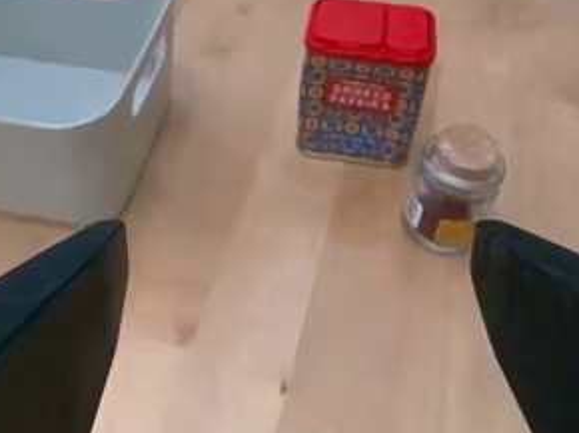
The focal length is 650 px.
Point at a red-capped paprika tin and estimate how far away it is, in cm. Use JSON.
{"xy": [372, 38], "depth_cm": 32.5}
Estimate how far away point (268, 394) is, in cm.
27.8
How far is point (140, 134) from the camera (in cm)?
34.2
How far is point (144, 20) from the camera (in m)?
0.390
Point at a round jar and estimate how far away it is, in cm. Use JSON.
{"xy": [460, 172], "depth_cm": 29.4}
